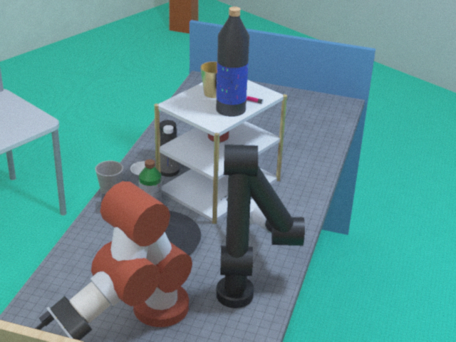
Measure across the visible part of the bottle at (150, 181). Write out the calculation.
Physical size ≈ 6.5 cm
Edge pixels: (139, 181), (161, 181)
Size in pixels = 161 − 139 = 22 px
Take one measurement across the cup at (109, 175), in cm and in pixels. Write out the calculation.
Physical size ≈ 7.6 cm
Edge pixels: (97, 179), (122, 173)
Size in pixels = √((122 − 97)² + (179 − 173)²) = 26 px
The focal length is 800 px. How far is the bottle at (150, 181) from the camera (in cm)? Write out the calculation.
Depth = focal length × physical size ÷ size in pixels = 800 × 6.5 ÷ 22 = 236.4 cm
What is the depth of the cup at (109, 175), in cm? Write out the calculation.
Depth = focal length × physical size ÷ size in pixels = 800 × 7.6 ÷ 26 = 233.8 cm
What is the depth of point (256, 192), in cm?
196.4
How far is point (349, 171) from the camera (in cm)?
323.9
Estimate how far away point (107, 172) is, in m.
2.494
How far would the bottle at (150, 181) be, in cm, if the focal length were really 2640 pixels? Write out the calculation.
Depth = focal length × physical size ÷ size in pixels = 2640 × 6.5 ÷ 22 = 780.0 cm
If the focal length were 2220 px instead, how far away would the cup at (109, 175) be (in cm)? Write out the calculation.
Depth = focal length × physical size ÷ size in pixels = 2220 × 7.6 ÷ 26 = 648.9 cm
